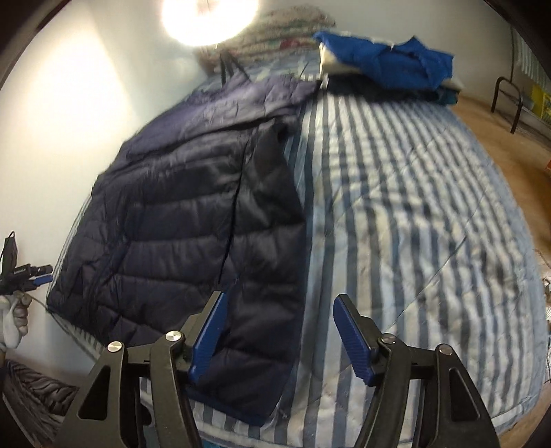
[request] Can you tell if the spot at [237, 318] is closer to the camera than the spot at [418, 144]? (Y/N)
[reply] Y.
[request] Give the pixel coordinates of the navy quilted puffer jacket.
[reply] [193, 221]
[request] At which pixel can you see a blue-and-white striped quilted bedspread, and how far away, in metres?
[reply] [413, 214], 0.186 m
